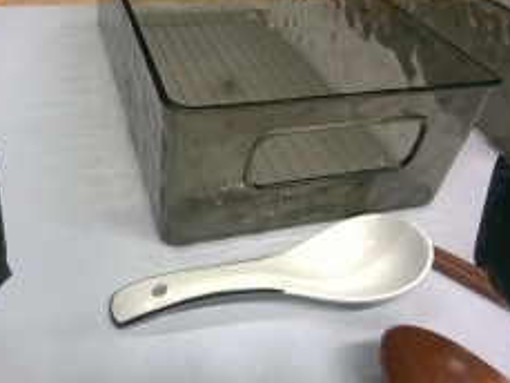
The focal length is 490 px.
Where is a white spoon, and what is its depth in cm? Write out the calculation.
Location: (361, 261)
Edge pixels: (114, 295), (431, 250)
Size in the image = sqrt((431 - 114)^2 + (295 - 250)^2) = 320 px
Actual size: about 13.4 cm
Distance = focal length * actual size / size in the image = 490 * 13.4 / 320 = 20.5 cm
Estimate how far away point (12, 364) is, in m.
0.174
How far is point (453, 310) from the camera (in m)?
0.206
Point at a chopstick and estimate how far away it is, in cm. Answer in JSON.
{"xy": [459, 270], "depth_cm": 21.8}
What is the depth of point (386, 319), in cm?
20.1
